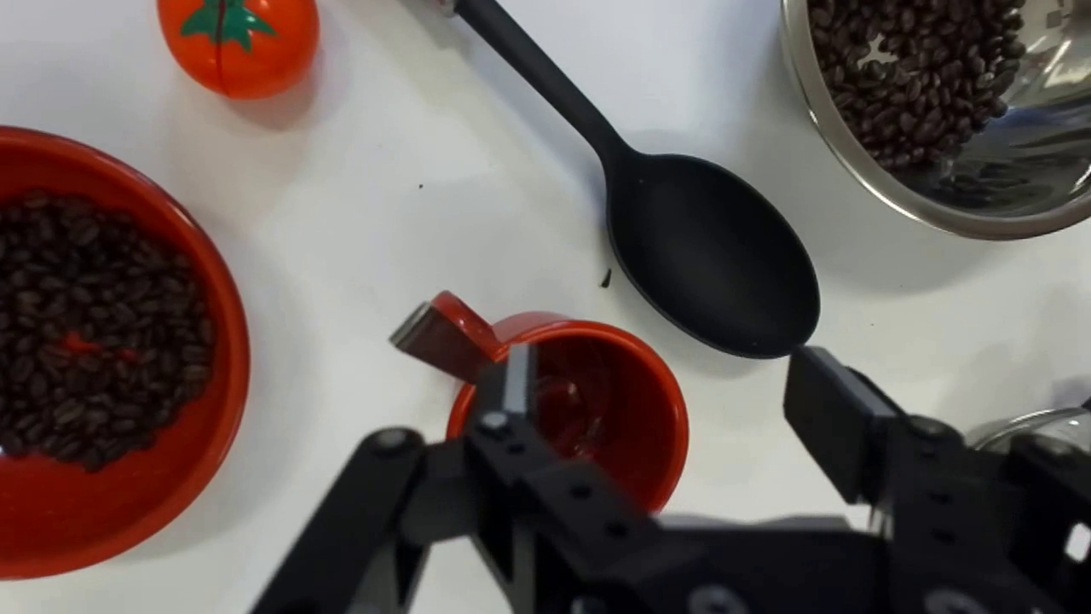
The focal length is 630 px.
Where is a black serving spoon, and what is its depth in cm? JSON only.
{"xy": [712, 256], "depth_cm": 28.0}
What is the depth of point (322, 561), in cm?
8.5
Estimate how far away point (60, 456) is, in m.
0.265
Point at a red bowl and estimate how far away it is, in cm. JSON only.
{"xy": [73, 511], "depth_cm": 25.6}
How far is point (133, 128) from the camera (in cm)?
26.8
